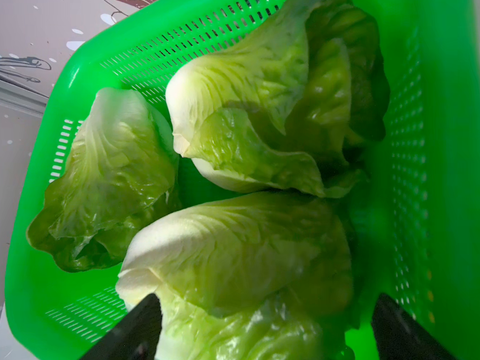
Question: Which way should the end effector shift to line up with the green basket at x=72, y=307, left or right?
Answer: Left, as far as I can tell.

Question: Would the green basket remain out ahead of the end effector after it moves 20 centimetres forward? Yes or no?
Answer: no

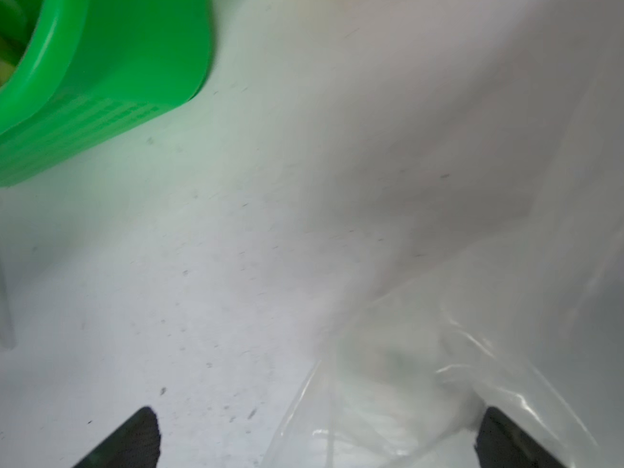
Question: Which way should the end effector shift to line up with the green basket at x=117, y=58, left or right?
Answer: Left, as far as I can tell.

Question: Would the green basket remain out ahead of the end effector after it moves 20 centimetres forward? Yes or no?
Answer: no

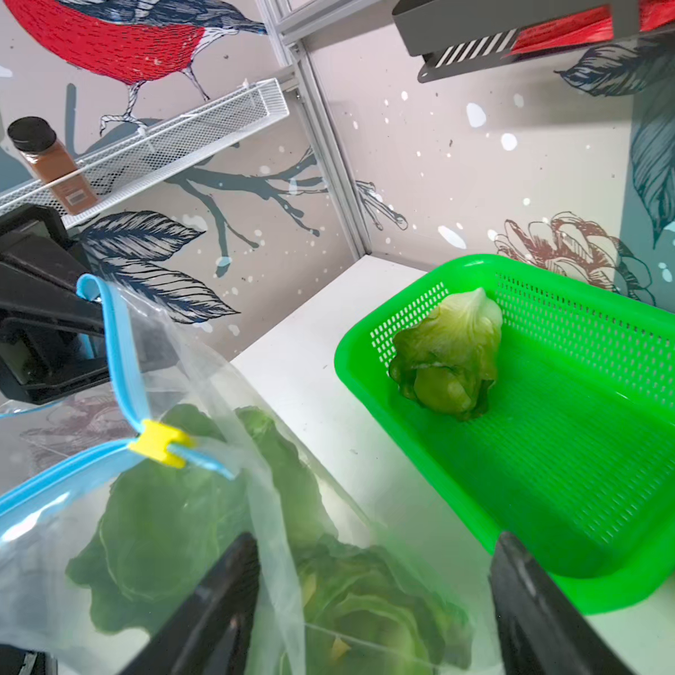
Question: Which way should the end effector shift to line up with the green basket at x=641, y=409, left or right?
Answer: Right, as far as I can tell.

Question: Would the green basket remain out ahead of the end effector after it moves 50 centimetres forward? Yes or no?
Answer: no

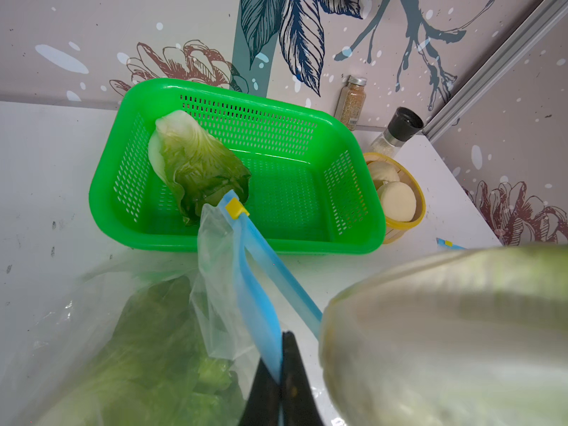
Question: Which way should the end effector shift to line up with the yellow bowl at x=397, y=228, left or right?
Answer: Right, as far as I can tell.

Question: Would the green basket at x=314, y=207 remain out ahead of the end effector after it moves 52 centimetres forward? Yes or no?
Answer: no

